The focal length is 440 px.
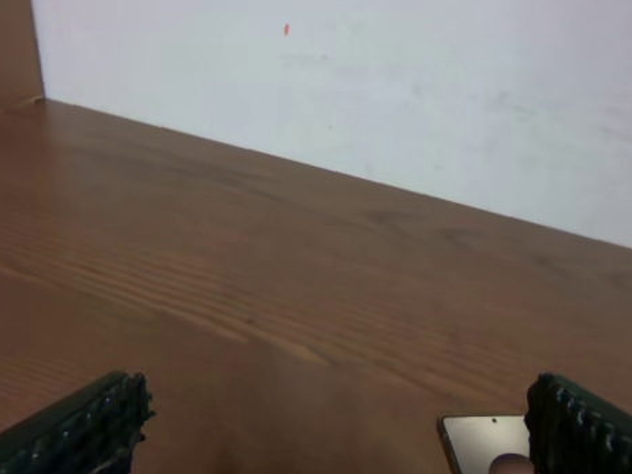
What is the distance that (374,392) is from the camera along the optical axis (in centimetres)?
30.0

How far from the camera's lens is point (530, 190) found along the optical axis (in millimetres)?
580

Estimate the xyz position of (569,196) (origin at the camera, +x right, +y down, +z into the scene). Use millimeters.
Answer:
(339, -55, 571)

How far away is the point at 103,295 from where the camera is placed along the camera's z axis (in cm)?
34.1

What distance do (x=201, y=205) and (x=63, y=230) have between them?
0.424 feet

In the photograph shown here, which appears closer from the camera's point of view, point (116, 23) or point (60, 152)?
point (60, 152)

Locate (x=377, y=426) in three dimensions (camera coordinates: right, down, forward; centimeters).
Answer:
(3.9, 12.0, 27.7)

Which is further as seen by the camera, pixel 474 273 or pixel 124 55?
pixel 124 55

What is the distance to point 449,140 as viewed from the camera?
0.577 metres

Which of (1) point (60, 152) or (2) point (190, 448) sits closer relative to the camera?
(2) point (190, 448)

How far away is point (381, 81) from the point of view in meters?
0.565

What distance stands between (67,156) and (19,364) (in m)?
0.323

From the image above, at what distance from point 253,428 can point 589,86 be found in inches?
20.65

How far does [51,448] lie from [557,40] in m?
0.591

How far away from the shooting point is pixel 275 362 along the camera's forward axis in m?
0.310

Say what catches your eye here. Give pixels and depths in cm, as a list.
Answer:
- white wall (447, 89): 54.9 cm
- phone (477, 443): 27.2 cm

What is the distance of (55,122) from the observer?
60.5cm

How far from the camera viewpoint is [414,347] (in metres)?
0.342
